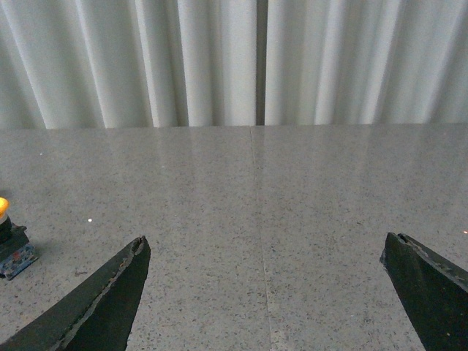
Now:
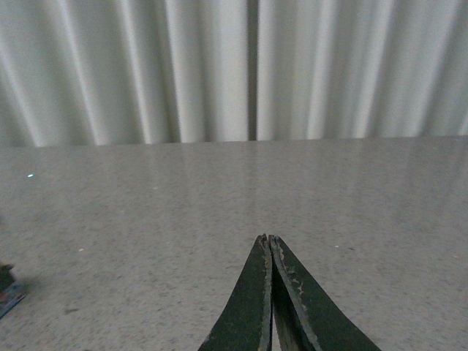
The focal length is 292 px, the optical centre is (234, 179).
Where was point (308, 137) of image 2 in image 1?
[316, 122]
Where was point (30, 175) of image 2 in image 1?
[40, 154]
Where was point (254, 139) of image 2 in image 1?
[261, 124]
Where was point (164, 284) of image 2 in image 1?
[171, 251]
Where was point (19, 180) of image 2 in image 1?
[30, 158]
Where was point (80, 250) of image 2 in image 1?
[89, 220]
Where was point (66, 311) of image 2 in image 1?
[75, 274]
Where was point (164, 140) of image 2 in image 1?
[172, 124]
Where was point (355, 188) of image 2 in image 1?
[362, 169]
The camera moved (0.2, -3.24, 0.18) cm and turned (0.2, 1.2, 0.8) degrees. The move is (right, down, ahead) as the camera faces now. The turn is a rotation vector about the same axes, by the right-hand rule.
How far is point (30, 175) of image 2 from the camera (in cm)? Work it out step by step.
Same point in image 1: (40, 154)
Lens distortion: small
Without the rotation = (40, 154) rotated by (-0.2, -1.2, -0.8) degrees = (31, 157)
Parallax in y = 157 − 175 = -18 px
Pixels from centre = 157 − 179 = -22 px
Depth = (focal length × move down − pixels from centre × move ahead) / parallax = (292 × (-3.24) − (-22) × 0.18) / (-18) = (-946.08 − (-3.96)) / (-18) = -942.12 / (-18) = 52.3 cm
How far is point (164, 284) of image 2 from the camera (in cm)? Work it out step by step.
Same point in image 1: (171, 251)
Lens distortion: small
Without the rotation = (171, 251) rotated by (-0.2, -1.2, -0.8) degrees = (166, 253)
Parallax in y = 253 − 284 = -31 px
Pixels from centre = 253 − 179 = 74 px
Depth = (focal length × move down − pixels from centre × move ahead) / parallax = (292 × (-3.24) − 74 × 0.18) / (-31) = (-946.08 − 13.32) / (-31) = -959.4 / (-31) = 30.9 cm
